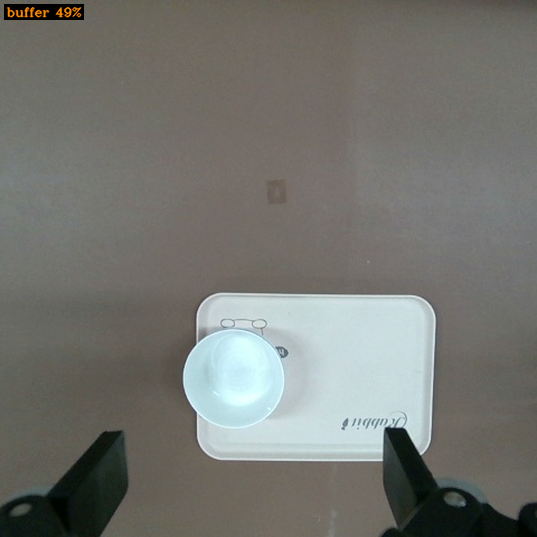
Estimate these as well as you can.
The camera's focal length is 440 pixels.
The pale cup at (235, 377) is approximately 120mm in width.
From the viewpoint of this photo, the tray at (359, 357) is 565mm away.
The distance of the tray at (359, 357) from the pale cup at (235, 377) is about 162mm.
